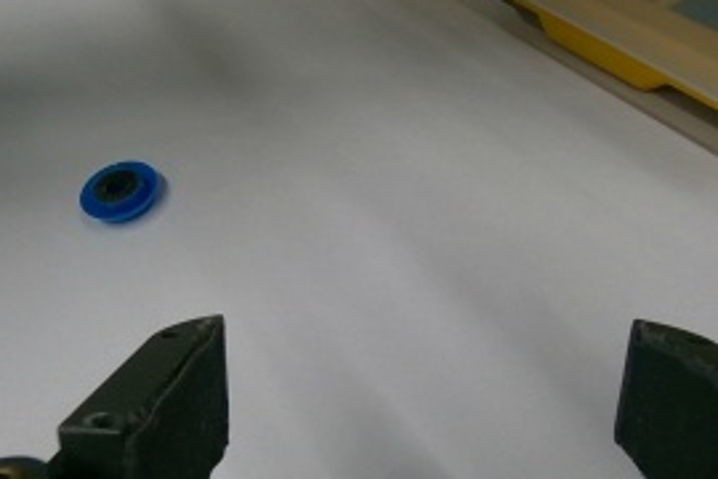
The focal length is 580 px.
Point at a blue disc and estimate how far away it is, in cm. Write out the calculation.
Pixel: (120, 187)
Edges: (81, 192), (158, 192)
Size in pixels = 158 - 81 = 77 px
Physical size ≈ 2.9 cm
Distance from the camera = focal length * physical size / size in pixels = 580 * 2.9 / 77 = 21.8 cm
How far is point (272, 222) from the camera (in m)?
0.209
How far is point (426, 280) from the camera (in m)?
0.188
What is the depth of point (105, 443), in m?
0.064
